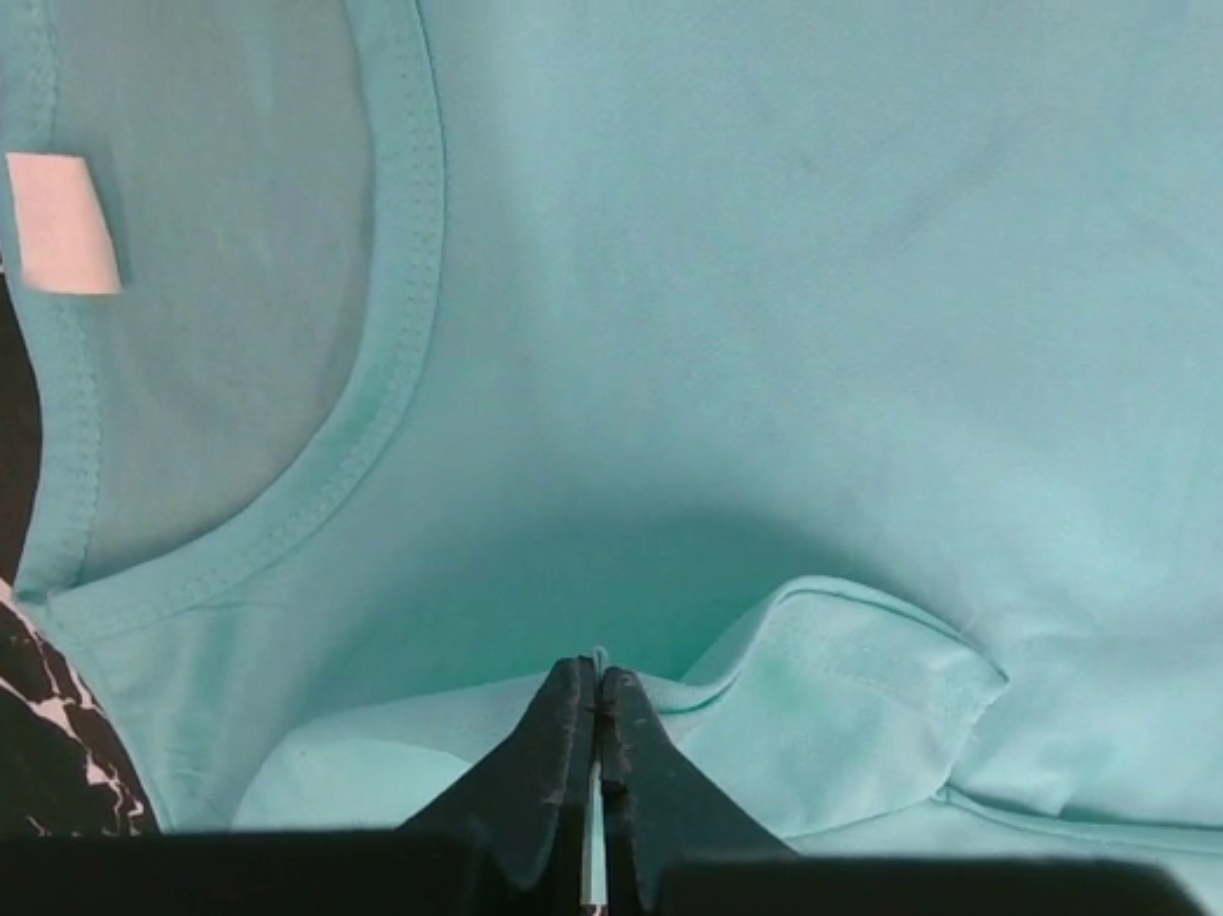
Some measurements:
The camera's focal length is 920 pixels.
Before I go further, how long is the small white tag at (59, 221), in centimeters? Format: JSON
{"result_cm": 2.5}
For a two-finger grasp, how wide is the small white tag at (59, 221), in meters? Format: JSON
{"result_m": 0.016}
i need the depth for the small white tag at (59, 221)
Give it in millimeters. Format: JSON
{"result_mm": 176}
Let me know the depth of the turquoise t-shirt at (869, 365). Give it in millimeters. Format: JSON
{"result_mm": 211}
